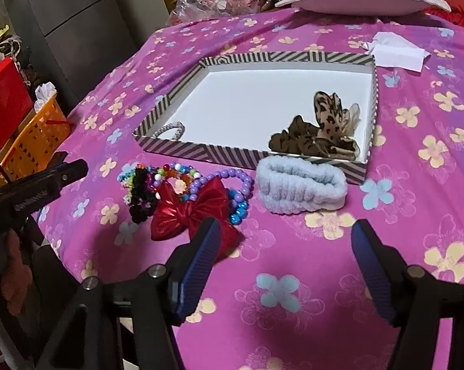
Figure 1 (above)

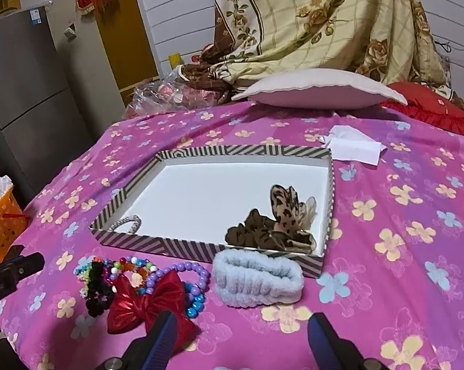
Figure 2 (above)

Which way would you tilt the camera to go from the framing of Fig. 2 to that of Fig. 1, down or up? down
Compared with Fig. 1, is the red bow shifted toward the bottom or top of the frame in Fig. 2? bottom
